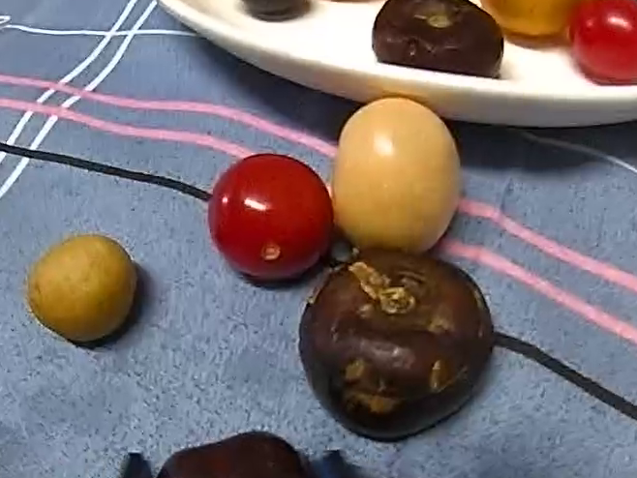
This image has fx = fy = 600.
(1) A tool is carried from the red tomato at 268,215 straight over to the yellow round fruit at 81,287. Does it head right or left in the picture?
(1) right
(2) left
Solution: (2) left
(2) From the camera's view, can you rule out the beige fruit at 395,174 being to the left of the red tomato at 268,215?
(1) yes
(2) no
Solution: (1) yes
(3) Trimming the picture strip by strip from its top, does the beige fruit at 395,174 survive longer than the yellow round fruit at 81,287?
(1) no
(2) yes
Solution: (1) no
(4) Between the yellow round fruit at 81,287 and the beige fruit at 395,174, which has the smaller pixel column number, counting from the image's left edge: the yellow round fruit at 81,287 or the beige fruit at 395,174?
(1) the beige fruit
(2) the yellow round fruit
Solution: (2) the yellow round fruit
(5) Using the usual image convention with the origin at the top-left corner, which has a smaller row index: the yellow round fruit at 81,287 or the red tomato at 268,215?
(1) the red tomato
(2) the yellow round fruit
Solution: (1) the red tomato
